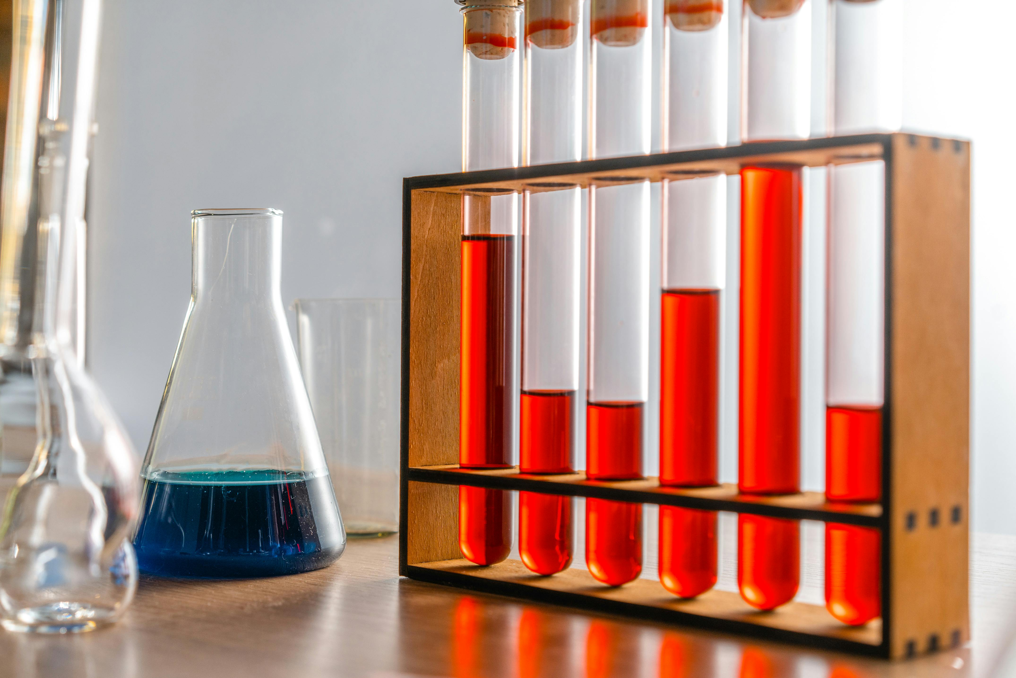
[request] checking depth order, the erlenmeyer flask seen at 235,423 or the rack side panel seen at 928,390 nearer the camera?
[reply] the rack side panel
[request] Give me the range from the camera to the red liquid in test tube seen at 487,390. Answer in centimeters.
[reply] 42.8cm
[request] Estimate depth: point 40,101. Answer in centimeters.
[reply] 37.3cm
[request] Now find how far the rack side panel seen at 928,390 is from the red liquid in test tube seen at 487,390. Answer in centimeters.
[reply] 12.3cm
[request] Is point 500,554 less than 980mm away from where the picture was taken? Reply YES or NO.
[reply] YES
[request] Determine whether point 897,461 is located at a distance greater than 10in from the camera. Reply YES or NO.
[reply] YES
